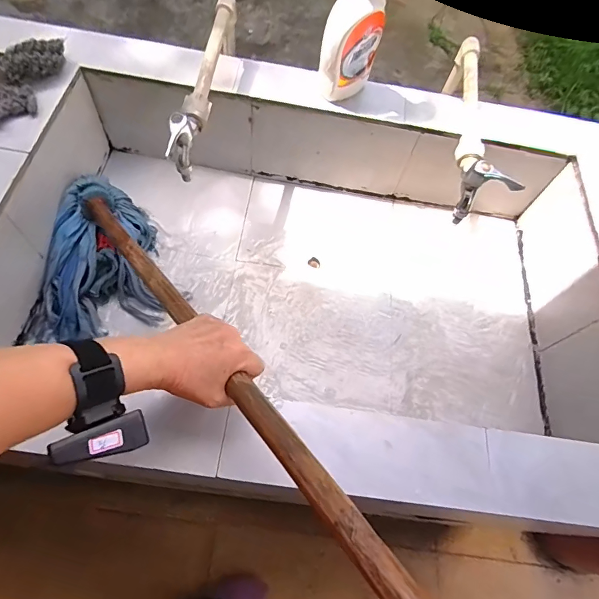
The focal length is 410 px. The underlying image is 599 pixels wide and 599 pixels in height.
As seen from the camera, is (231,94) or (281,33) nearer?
(231,94)

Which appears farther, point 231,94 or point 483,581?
point 483,581

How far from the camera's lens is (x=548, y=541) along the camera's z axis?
3.597 feet

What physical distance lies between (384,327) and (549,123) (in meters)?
0.465

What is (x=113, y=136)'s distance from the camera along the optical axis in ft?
2.689

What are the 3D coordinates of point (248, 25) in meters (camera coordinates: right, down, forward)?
(-0.270, -1.458, 2.203)

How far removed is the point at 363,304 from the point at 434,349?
0.484 feet

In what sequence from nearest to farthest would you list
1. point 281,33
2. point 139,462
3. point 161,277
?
1. point 139,462
2. point 161,277
3. point 281,33

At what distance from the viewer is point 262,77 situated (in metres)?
0.703

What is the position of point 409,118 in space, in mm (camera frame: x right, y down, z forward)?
(189, -311, 711)

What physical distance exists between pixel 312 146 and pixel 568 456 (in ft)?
2.062

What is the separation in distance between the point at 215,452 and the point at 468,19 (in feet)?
8.855

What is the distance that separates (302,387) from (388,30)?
236.4 centimetres

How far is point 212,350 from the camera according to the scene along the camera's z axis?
0.372m

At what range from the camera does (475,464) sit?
0.465 meters

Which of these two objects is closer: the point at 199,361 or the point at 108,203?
the point at 199,361

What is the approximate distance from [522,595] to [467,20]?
261.2 centimetres

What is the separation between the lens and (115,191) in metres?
0.748

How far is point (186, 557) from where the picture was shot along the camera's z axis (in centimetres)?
105.7

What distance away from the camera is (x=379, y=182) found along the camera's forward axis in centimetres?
82.4

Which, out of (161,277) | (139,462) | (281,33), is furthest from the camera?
(281,33)

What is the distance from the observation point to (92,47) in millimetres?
686

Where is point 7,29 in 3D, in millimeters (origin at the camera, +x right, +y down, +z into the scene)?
(-533, -492, 757)
